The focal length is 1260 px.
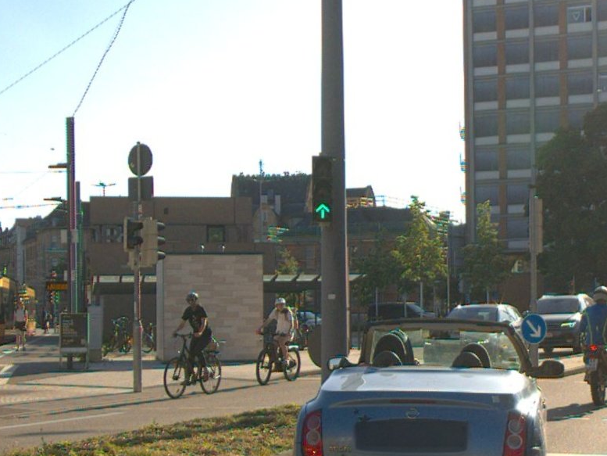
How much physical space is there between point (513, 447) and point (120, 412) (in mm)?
12524

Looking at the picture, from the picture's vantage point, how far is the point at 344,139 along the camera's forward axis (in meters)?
16.3

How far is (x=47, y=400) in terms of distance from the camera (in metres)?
22.0

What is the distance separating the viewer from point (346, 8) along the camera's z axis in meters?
16.6

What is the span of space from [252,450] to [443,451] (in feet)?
15.0

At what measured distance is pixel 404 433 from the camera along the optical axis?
25.1 feet

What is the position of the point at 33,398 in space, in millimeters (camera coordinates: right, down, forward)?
(-4737, 2852, 22335)

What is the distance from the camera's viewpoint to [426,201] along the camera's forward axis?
54042 mm

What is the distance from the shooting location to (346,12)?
16614 millimetres

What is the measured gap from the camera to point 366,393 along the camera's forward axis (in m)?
7.81

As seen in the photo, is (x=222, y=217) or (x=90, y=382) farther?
(x=222, y=217)

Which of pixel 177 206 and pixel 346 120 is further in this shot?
pixel 177 206

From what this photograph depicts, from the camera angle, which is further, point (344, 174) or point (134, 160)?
point (134, 160)

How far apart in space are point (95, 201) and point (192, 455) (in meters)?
61.1

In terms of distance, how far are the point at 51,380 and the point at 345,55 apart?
1307cm

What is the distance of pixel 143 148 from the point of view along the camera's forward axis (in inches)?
973

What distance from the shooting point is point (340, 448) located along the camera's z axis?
7.73 meters

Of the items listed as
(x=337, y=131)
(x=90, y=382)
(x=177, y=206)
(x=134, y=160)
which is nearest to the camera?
(x=337, y=131)

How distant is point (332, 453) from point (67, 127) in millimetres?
32991

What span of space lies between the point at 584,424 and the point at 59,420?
7.35 m

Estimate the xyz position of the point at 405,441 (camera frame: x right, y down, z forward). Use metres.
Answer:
(0.64, 1.26, 7.74)

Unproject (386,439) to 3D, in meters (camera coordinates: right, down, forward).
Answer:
(0.51, 1.23, 7.68)

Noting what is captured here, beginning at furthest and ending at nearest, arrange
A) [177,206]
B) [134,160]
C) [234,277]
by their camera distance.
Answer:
[177,206] > [234,277] > [134,160]
